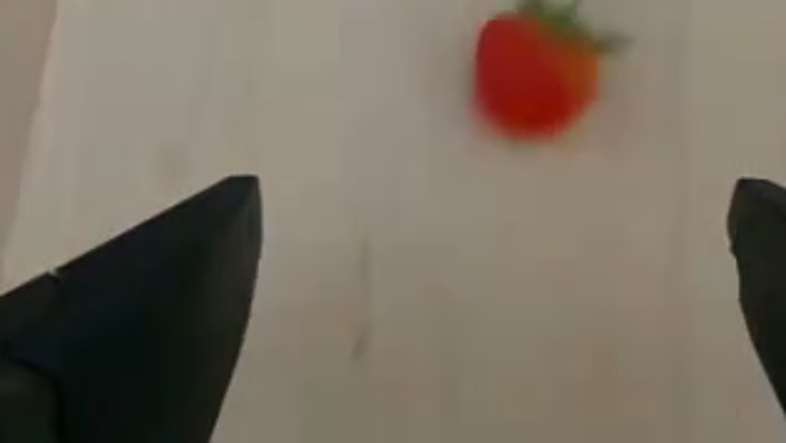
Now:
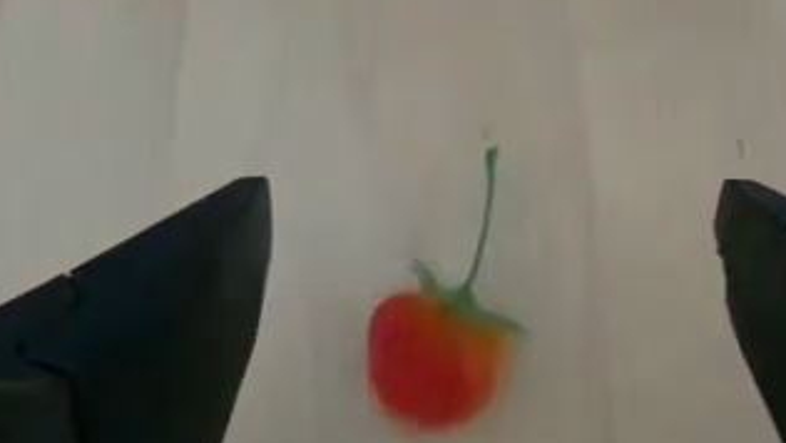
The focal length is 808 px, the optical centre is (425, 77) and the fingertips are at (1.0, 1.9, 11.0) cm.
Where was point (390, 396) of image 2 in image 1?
[489, 105]
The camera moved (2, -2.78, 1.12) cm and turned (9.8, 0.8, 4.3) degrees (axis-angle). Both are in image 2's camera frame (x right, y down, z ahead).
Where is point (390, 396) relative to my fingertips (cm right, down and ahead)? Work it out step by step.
Same point in image 1: (489, 105)
Lens distortion: small
Corrected for the turn = (489, 105) rotated by (-9.8, -0.8, -4.3) degrees = (486, 241)
Shift in y = 241 - 396 = -155 px
Pixels from centre = 241 - 77 = 164 px
Depth = (focal length · move down - pixels from centre · move ahead) / shift = (808 · (-2.78) - 164 · 1.12) / (-155) = (-2246.24 - 183.68) / (-155) = -2429.92 / (-155) = 15.7 cm
Right of the camera = (x - centre x) · depth / focal length = (390 - 425) · 15.7 / 808 = -0.7 cm
Down from the camera = (y - centre y) · depth / focal length = (396 - 77) · 15.7 / 808 = 6.2 cm
Offset = (right, down, depth) - fingertips = (-0.7, 6.2, 15.7) - (1.0, 1.9, 11.0) = (-1.7, 4.3, 4.7) cm
Between the fingers? no
